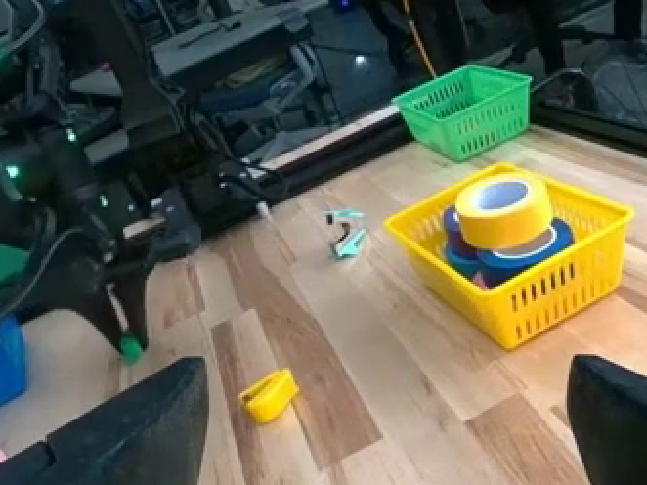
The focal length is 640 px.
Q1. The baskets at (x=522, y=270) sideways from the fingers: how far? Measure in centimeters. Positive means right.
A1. +10.5

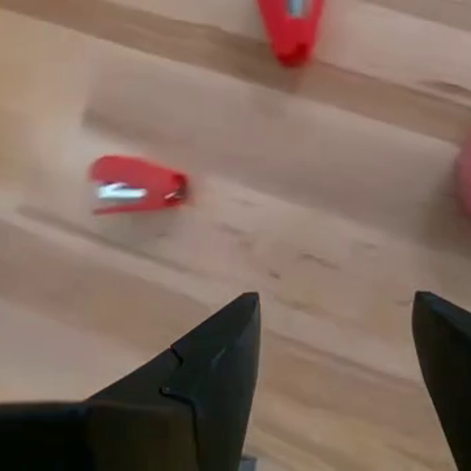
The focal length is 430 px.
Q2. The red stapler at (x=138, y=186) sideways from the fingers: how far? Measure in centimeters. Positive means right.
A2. -8.1

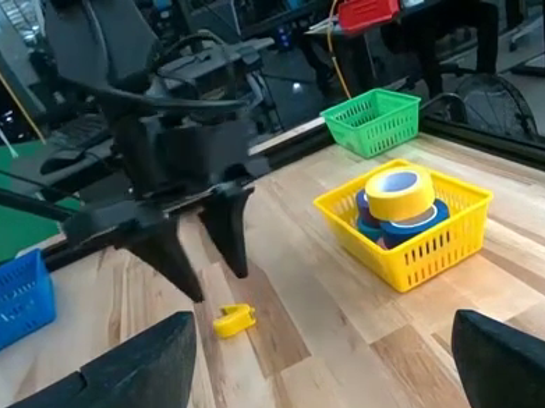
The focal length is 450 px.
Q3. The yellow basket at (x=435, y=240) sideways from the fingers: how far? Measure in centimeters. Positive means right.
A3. +11.3

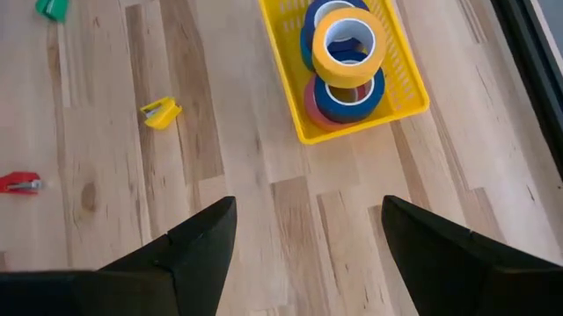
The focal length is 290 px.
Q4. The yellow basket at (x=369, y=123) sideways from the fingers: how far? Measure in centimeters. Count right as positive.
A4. +5.8

